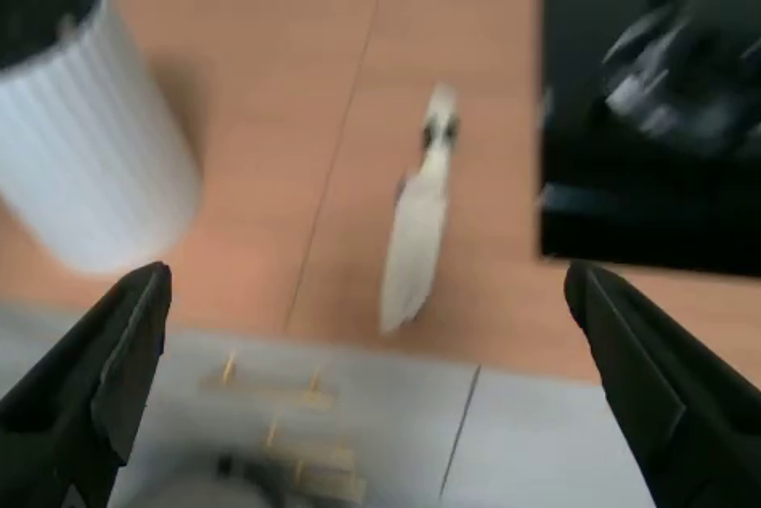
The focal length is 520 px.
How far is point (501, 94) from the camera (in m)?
0.512
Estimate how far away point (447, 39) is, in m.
0.562
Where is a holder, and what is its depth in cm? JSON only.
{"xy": [61, 137], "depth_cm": 36.1}
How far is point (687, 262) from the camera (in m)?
0.408
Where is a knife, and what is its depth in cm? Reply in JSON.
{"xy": [416, 225], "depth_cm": 43.6}
